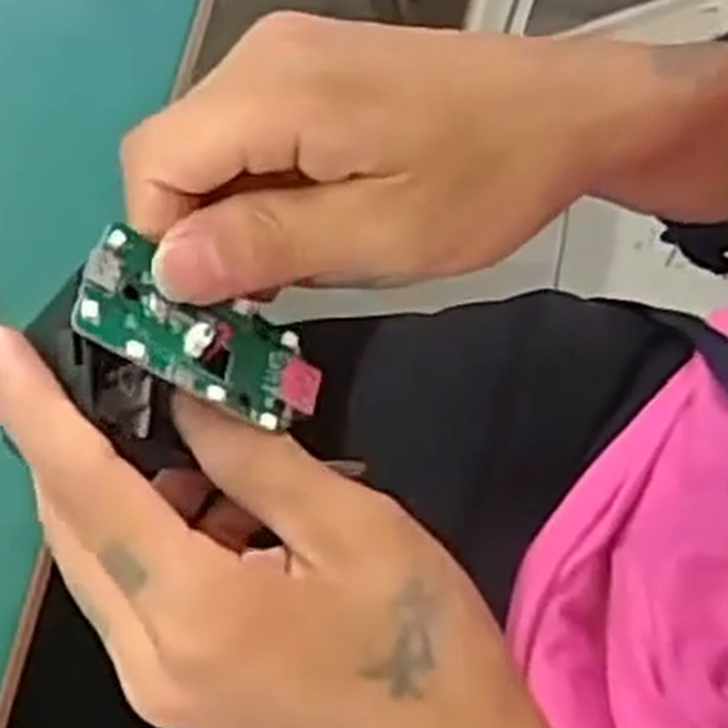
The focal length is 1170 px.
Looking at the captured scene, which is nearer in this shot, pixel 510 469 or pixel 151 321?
pixel 151 321

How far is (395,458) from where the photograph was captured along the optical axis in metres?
0.543

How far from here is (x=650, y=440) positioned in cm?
53.5

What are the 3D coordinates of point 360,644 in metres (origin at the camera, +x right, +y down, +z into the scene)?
(-0.001, 0.062, 0.255)

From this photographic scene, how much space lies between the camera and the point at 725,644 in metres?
0.466

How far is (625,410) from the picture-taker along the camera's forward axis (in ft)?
1.859

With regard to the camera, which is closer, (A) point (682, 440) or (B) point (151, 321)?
(B) point (151, 321)

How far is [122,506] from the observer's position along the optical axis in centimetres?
24.7

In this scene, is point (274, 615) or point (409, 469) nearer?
point (274, 615)

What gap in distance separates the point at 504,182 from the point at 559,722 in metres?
0.301

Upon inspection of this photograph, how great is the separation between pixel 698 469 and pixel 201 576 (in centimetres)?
31.5

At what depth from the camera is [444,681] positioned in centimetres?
26.2

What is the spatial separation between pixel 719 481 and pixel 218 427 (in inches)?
11.19

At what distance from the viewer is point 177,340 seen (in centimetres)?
27.3

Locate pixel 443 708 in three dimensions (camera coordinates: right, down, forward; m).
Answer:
(0.018, 0.077, 0.261)

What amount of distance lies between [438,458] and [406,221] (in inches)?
11.07

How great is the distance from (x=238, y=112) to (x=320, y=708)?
13.3 centimetres

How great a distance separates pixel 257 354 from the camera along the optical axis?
288 mm

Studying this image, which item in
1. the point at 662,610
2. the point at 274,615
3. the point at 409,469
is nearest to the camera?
the point at 274,615

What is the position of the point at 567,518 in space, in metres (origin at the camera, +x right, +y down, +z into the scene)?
(0.090, 0.069, 0.521)

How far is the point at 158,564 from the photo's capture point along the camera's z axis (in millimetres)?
245

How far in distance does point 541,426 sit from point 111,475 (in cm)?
33.9

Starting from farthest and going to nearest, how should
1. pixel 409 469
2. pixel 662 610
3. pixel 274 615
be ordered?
pixel 409 469 → pixel 662 610 → pixel 274 615
